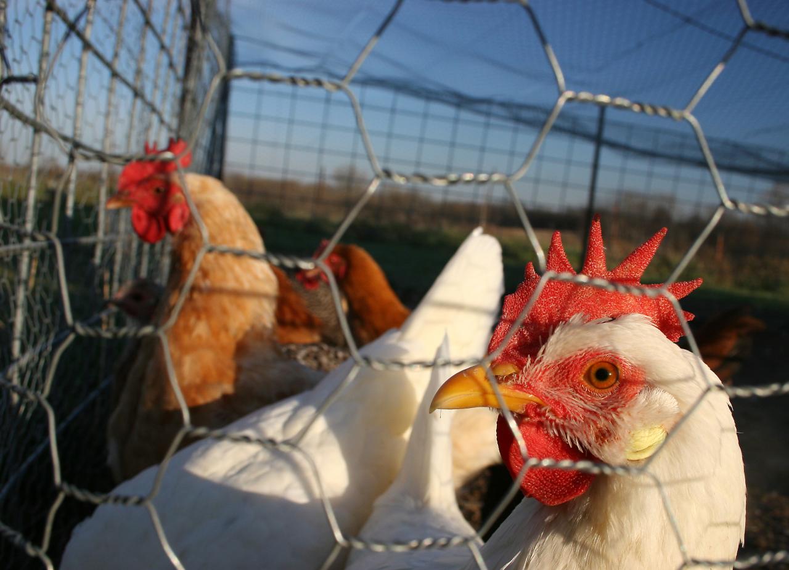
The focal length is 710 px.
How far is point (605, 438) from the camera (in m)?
0.30
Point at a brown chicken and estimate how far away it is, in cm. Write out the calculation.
Location: (203, 320)
Opposite edges: (182, 443), (185, 145)
Size in pixels = √((185 - 182)² + (443 - 145)²) = 298 px
Real size ≈ 26.0 cm
Distance from the camera = focal length × real size / size in pixels = 710 × 26.0 / 298 = 61.9 cm
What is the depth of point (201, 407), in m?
0.57
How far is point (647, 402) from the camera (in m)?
0.29
